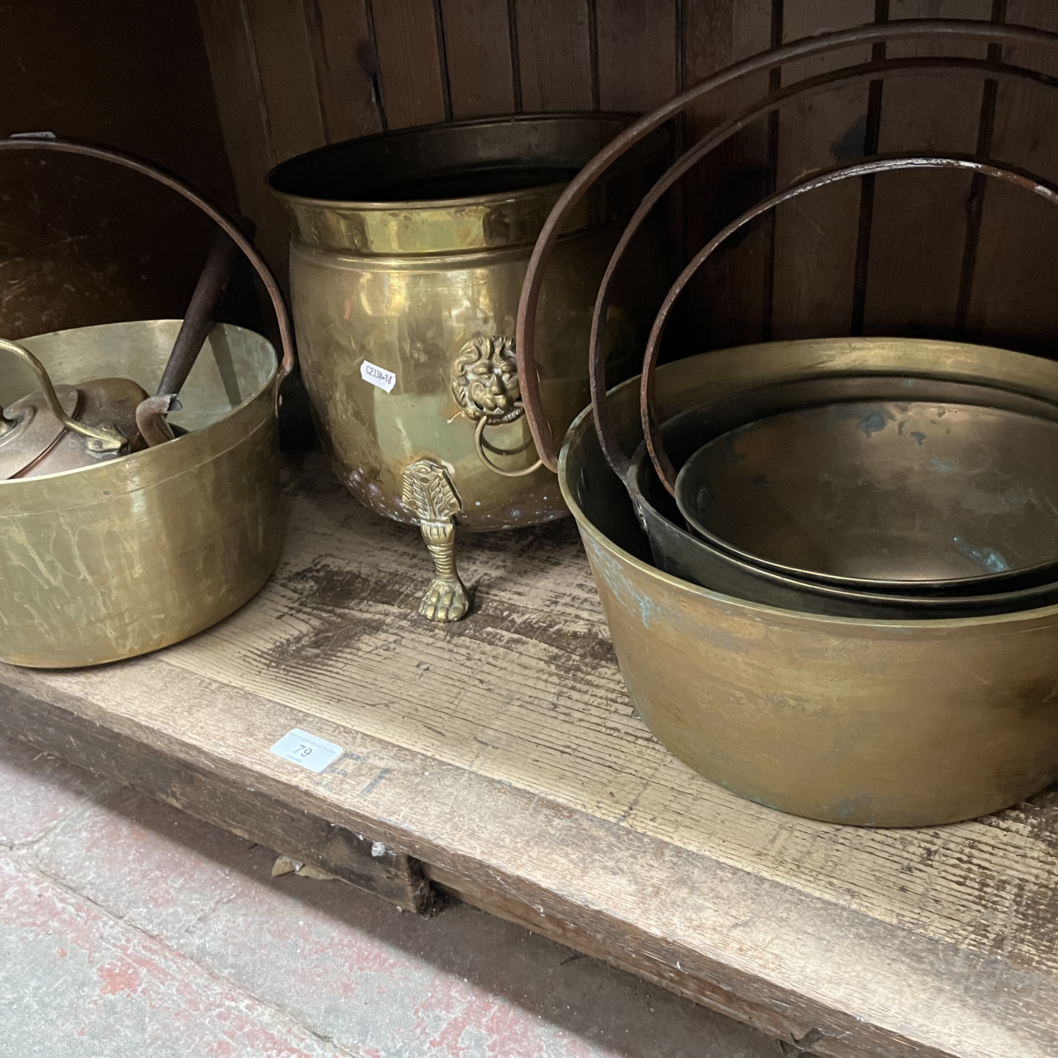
The image puts the nested brass pan at pixel (904, 482) at a depth of 91.2cm.
Along the camera's viewing axis, the brass planter at pixel (451, 314) is 85.6cm out.
The brass preserving pan at pixel (94, 515) sits 86.8cm from the camera.
The distance from the camera to the surface at (160, 848) is 99.7cm.
The distance from the camera to the copper kettle at pixel (63, 408) is 91.5cm.
The estimated depth of the surface at (945, 697) from the camera is 67.9cm.
